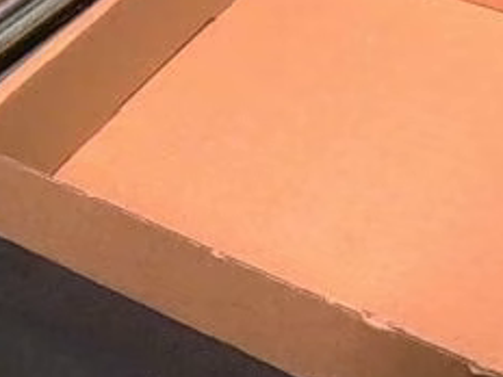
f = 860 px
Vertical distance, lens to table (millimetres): 194
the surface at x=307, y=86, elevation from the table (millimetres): 0
